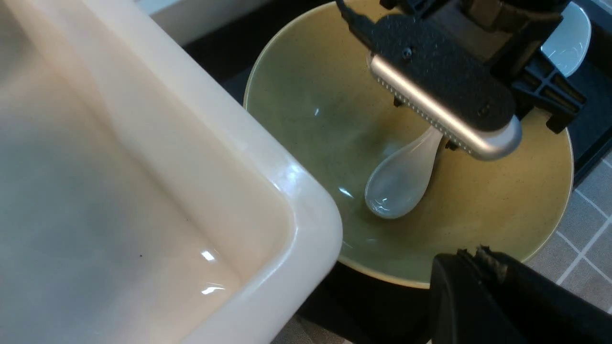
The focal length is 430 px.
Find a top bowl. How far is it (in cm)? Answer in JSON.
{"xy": [491, 204], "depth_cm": 31.1}
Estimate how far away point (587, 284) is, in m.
0.35
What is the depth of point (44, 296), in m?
0.29
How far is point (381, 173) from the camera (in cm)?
35.8
